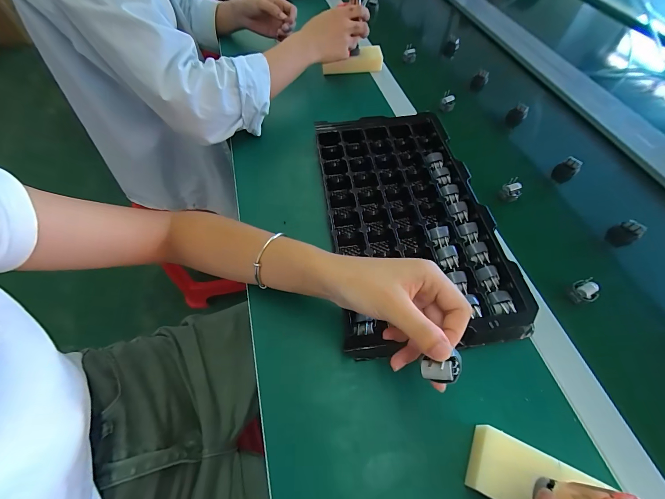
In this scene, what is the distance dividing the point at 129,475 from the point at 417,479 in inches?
11.29

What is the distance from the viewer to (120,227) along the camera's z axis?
28.8 centimetres

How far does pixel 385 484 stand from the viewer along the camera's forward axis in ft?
0.843

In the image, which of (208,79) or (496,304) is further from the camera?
(208,79)

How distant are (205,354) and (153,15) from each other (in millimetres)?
467

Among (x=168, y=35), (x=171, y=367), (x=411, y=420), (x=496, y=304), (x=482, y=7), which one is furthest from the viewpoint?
(x=482, y=7)

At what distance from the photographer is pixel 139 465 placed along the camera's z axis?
303mm

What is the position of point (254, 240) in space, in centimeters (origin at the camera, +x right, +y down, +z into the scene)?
(-8.3, -1.0, 30.9)

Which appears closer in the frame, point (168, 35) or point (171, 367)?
point (168, 35)

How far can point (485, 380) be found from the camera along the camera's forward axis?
0.300 m

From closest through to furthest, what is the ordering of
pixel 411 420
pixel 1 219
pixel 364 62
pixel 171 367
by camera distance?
1. pixel 1 219
2. pixel 411 420
3. pixel 171 367
4. pixel 364 62

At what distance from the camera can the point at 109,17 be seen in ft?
1.146

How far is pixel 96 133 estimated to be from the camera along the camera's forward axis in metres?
0.577

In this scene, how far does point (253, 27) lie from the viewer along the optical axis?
620 mm

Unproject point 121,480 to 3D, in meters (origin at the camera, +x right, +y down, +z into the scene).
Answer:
(-0.213, 0.233, 0.292)

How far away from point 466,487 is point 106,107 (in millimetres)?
745

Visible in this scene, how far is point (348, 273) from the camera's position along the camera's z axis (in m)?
0.245

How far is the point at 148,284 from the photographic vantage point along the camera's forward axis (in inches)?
44.23

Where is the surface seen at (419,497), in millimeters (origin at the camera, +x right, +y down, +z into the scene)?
(75, 216, 253)

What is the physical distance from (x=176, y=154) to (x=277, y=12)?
343mm

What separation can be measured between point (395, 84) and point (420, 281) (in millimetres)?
534

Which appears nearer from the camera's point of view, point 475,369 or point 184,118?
point 475,369

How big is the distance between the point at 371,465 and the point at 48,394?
26.1 centimetres
